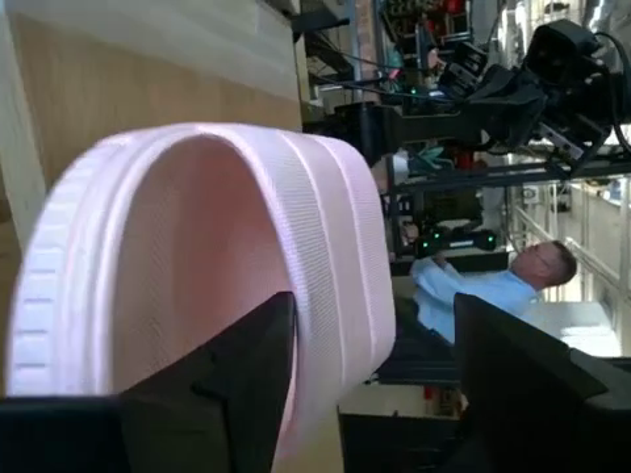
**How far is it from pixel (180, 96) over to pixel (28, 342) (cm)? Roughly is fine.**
Close to 10 cm.

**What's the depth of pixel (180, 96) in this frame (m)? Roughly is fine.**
Approximately 0.16 m.

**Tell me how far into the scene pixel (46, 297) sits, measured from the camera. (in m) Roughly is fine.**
Pixel (46, 297) sits about 0.09 m away.

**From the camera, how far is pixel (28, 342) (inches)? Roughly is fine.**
3 in, roughly.

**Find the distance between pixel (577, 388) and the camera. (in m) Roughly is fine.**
Close to 0.06 m.

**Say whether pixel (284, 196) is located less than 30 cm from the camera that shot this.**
Yes.

